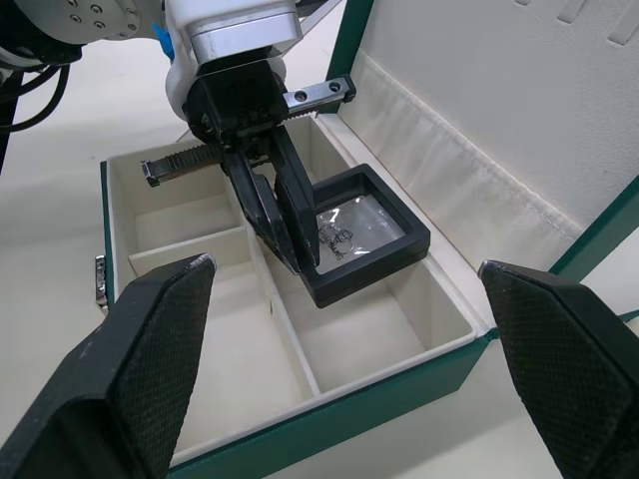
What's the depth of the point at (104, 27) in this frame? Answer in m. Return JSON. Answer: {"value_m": 0.226}
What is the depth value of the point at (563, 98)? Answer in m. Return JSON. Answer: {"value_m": 0.174}
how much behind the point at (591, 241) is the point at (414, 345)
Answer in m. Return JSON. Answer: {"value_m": 0.061}
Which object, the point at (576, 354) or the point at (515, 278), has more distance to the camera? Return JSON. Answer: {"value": "point at (515, 278)"}
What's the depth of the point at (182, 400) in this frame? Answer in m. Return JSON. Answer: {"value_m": 0.077}
